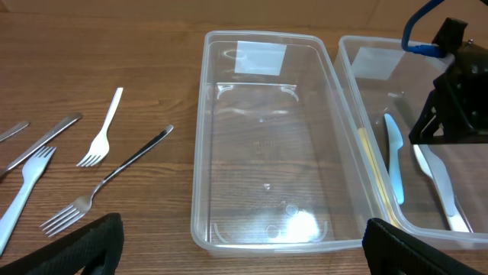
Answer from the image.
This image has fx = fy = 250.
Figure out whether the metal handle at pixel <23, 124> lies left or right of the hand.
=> left
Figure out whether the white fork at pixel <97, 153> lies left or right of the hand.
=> left
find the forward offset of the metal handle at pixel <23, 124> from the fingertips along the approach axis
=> approximately 26.7 centimeters
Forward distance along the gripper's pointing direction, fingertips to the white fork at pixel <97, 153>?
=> approximately 23.3 centimeters
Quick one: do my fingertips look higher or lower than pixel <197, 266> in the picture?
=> higher
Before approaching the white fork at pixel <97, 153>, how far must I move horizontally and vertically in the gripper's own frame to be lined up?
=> 20.9 centimeters left, then 10.1 centimeters down
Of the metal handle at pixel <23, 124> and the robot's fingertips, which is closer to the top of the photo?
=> the metal handle at pixel <23, 124>
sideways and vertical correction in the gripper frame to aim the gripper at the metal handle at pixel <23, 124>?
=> 33.2 centimeters left, then 7.2 centimeters down
